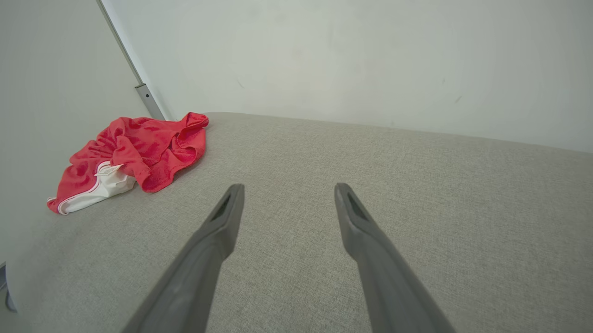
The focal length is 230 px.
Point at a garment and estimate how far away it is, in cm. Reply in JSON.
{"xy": [134, 153], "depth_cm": 34.2}
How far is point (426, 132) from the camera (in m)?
0.35
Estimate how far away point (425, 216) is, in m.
0.21
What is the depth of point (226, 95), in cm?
74.2
